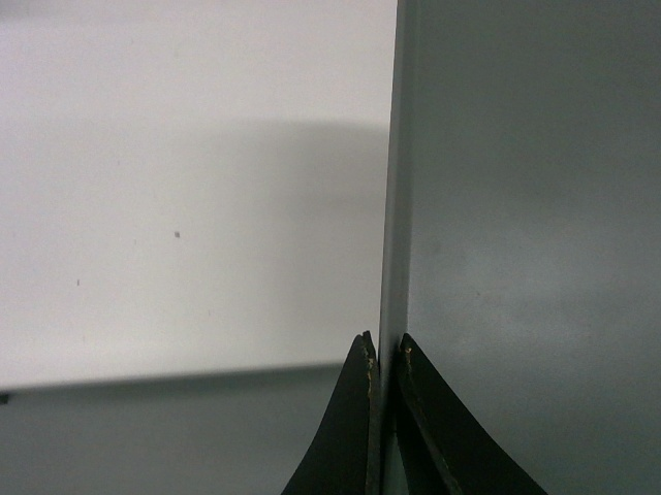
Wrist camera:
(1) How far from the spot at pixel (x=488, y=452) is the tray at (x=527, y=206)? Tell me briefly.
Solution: About 2.9 inches.
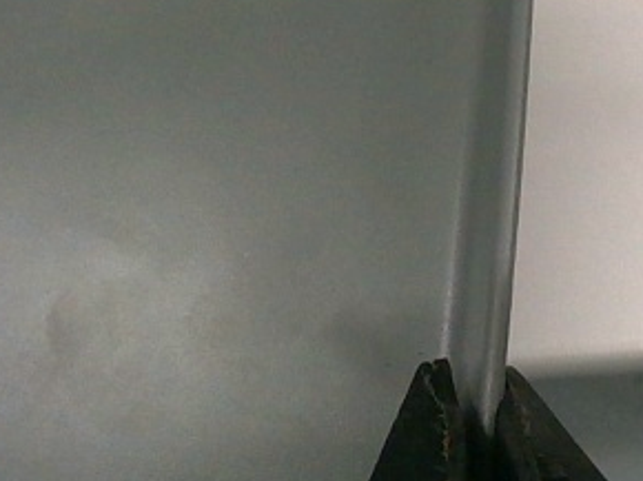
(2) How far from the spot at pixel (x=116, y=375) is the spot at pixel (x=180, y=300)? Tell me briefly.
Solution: About 0.5 inches.
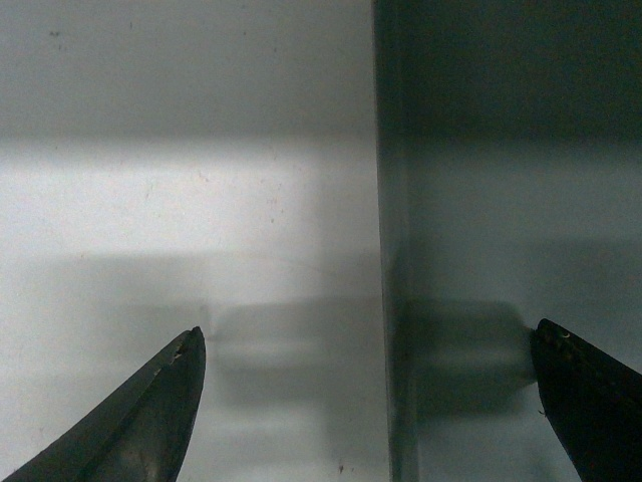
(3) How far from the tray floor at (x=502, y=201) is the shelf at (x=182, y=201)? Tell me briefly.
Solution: About 3.4 inches.
